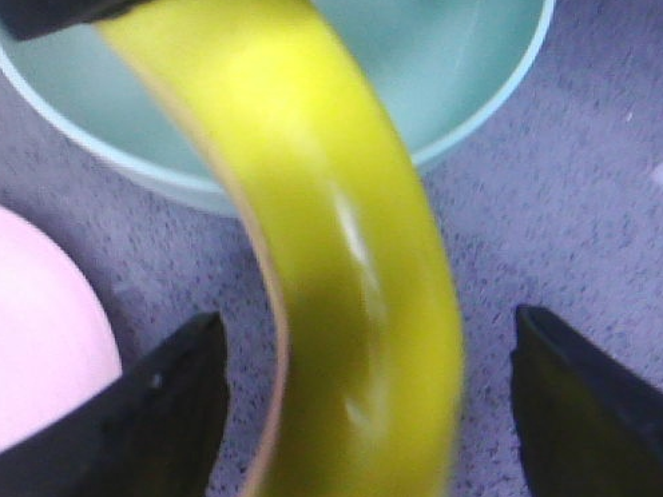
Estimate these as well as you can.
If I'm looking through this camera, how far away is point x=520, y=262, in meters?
Close to 0.289 m.
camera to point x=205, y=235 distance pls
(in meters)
The depth is 0.284 m.
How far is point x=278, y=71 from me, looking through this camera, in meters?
Point x=278, y=71 sits about 0.112 m away.
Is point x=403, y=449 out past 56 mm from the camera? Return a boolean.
true
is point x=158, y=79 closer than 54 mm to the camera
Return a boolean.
false
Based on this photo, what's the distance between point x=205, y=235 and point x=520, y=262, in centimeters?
~13.8 cm
